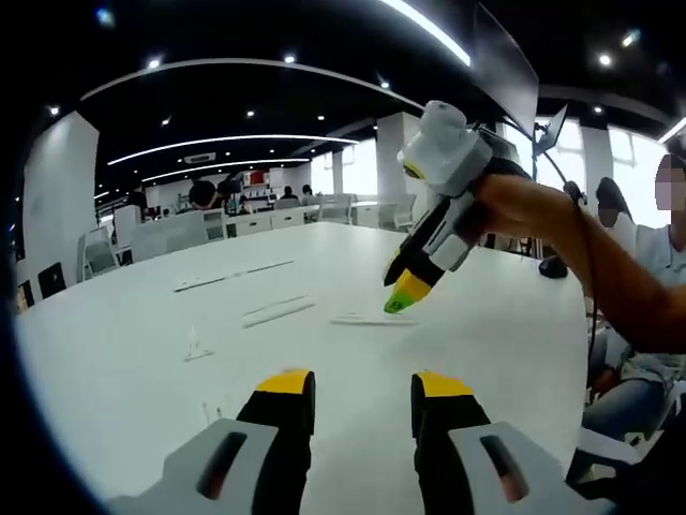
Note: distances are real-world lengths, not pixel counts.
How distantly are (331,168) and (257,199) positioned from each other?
6.669 ft

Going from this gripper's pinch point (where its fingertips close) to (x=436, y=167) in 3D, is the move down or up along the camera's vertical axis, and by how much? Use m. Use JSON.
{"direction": "up", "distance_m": 0.132}

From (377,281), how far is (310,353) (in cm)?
19.8

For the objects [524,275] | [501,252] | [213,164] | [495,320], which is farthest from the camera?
[213,164]

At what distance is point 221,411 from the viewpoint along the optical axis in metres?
0.128

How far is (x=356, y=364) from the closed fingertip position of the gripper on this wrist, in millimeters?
80

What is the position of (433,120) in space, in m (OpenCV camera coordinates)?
(0.064, -0.121, 0.156)

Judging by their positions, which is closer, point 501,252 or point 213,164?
point 501,252

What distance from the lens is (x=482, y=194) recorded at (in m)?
0.167

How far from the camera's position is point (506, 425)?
0.051 metres

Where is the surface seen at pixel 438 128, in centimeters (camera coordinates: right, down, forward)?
(6.7, -11.4, 15.6)

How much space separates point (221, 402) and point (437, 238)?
23.4 cm

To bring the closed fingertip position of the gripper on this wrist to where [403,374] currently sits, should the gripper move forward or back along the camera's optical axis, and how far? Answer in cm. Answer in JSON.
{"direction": "forward", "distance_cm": 5.2}

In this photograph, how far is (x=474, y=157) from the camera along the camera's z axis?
15.8cm

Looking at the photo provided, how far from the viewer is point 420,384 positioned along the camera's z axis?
0.093m

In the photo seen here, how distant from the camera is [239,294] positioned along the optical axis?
1.124 ft

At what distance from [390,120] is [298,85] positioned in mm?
2044

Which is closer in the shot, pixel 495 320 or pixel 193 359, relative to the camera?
pixel 193 359

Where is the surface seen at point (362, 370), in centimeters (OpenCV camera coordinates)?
(0.4, 9.3, 18.5)

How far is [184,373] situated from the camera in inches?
6.23

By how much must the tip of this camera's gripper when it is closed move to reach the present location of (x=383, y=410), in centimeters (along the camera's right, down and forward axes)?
(2.1, 5.6, 1.7)

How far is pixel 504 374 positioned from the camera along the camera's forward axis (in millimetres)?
154

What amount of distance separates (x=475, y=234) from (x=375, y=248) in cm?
42.2

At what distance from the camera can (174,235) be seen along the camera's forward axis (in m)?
0.843

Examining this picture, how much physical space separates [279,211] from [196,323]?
2283 millimetres

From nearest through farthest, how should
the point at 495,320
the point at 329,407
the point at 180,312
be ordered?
the point at 329,407 < the point at 495,320 < the point at 180,312
